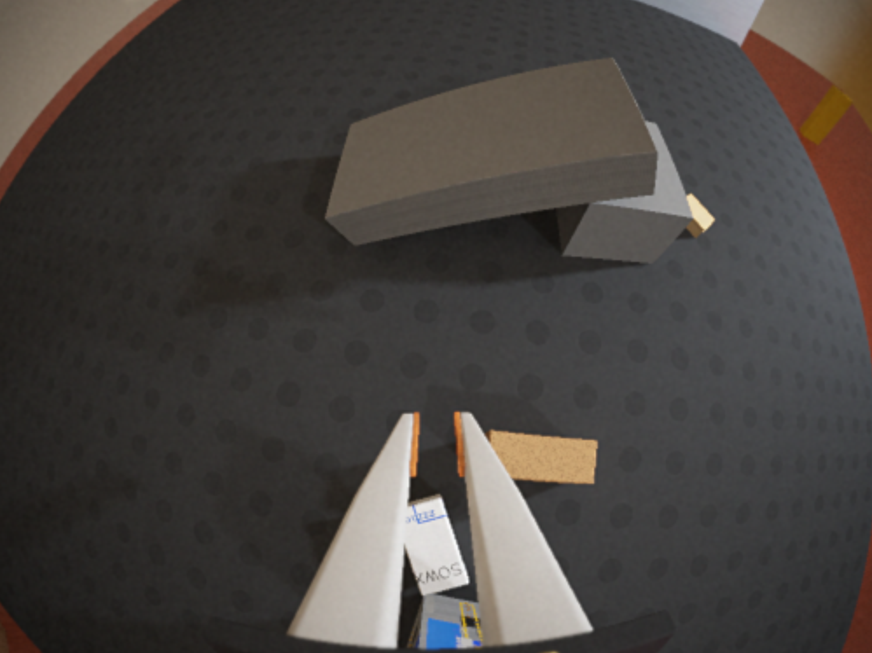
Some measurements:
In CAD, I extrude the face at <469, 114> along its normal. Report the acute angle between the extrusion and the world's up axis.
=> 23°.
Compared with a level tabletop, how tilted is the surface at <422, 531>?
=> 0°.
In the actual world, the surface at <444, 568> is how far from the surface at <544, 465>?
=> 7.5cm.
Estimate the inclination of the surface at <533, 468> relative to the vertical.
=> 90°.
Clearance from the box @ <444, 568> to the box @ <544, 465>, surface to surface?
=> 2.4cm.
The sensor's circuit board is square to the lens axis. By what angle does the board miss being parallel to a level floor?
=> 20°.
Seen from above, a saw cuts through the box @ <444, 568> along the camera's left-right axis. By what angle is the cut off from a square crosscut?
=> 16°.
